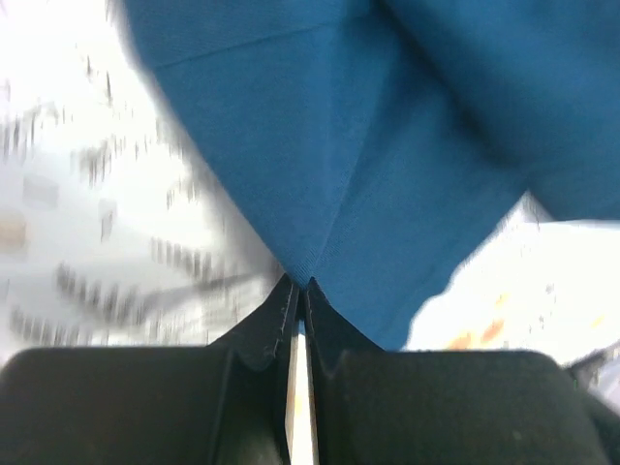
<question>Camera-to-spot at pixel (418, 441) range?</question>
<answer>29 mm</answer>
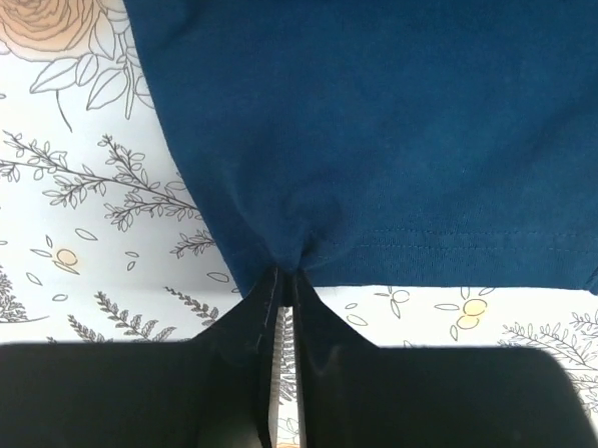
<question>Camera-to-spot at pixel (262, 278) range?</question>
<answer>127 mm</answer>
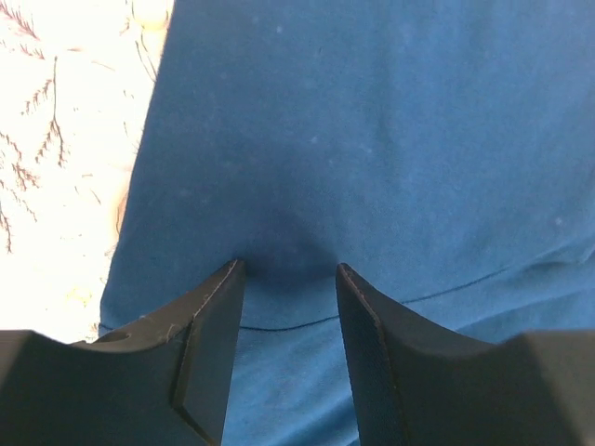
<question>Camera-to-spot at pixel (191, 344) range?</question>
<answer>75 mm</answer>
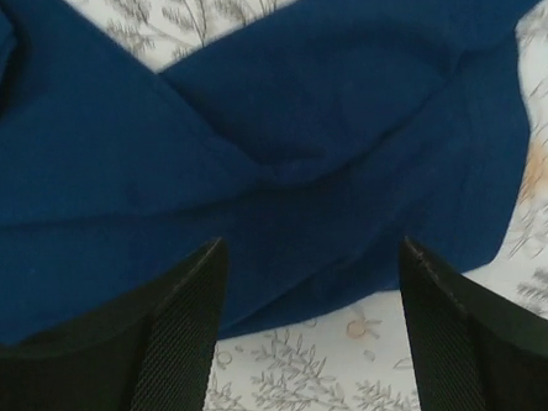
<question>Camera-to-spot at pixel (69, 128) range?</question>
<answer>225 mm</answer>
